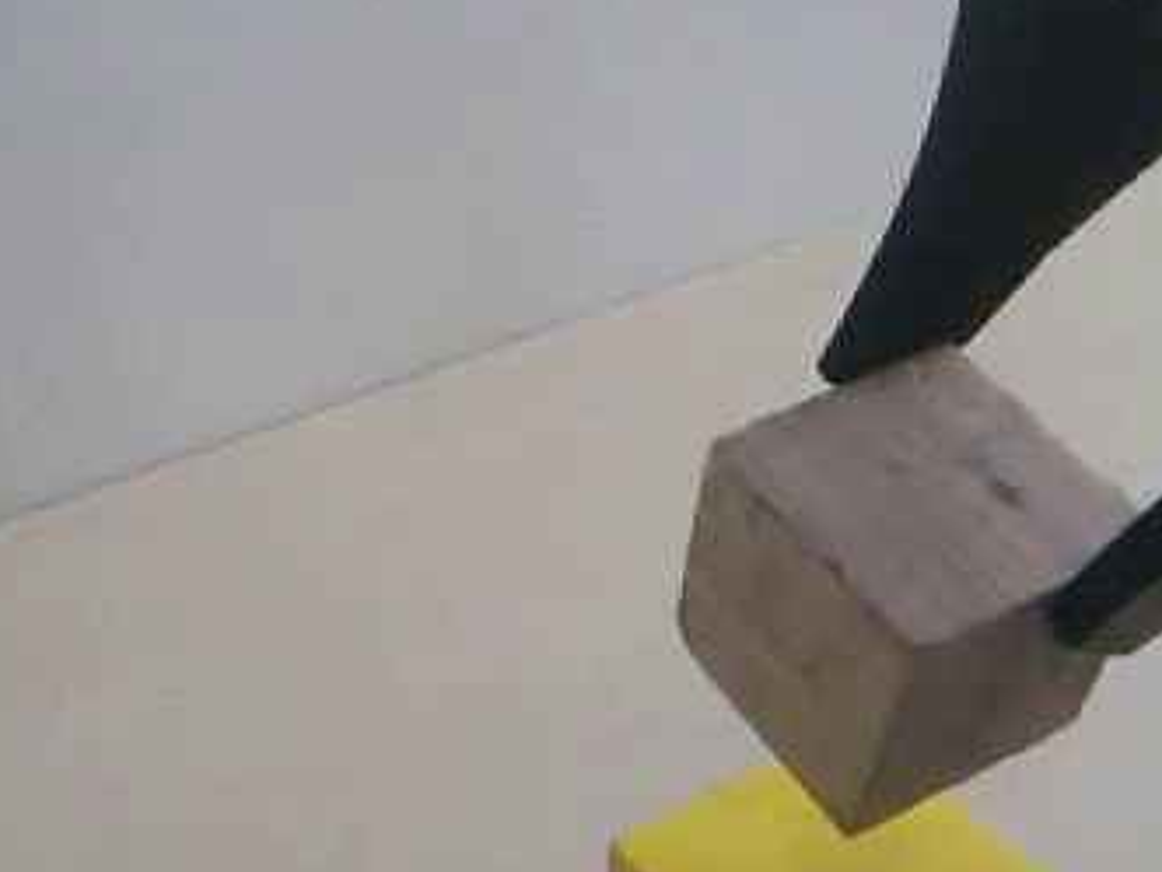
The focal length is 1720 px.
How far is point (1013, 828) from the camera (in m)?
0.51
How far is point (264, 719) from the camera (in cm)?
56.5
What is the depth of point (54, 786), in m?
0.55
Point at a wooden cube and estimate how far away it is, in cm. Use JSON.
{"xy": [887, 534], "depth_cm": 25.6}
